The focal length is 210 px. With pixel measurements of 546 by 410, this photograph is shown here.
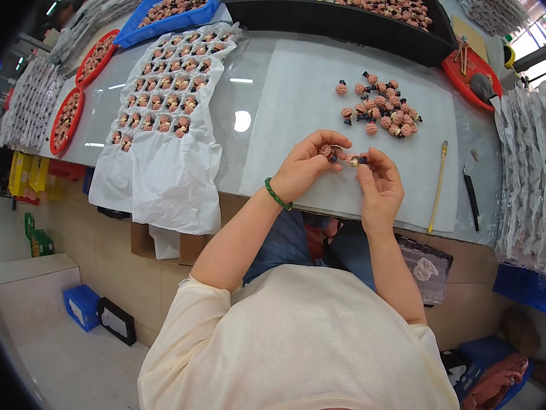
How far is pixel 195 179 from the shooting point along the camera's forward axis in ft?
1.113

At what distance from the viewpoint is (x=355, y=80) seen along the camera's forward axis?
0.321 metres

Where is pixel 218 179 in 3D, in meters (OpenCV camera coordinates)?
(-0.094, -0.043, 0.351)

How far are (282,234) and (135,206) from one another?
0.339m

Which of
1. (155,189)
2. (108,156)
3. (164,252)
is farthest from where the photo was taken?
(164,252)

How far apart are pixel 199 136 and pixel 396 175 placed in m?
0.320

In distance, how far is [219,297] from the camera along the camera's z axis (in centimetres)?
27.5

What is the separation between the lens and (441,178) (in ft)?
0.932

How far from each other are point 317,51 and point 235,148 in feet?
0.841

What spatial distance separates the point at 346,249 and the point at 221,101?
1.463ft

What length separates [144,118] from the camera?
1.139 ft

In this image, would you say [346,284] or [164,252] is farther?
[164,252]

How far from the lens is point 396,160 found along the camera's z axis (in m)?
0.308

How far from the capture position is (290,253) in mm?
493

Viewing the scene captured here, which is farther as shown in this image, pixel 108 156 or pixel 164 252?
pixel 164 252

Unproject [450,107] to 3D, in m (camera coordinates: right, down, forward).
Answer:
(0.371, -0.210, 0.287)

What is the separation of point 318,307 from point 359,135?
272 mm

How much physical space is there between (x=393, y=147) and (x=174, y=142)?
38.3cm

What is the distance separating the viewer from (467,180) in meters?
0.276

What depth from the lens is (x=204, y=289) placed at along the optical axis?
268 mm

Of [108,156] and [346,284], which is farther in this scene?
[108,156]

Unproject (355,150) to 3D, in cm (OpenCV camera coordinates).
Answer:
(13.4, -9.1, 31.9)

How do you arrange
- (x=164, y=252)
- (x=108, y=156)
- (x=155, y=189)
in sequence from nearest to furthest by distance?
1. (x=155, y=189)
2. (x=108, y=156)
3. (x=164, y=252)
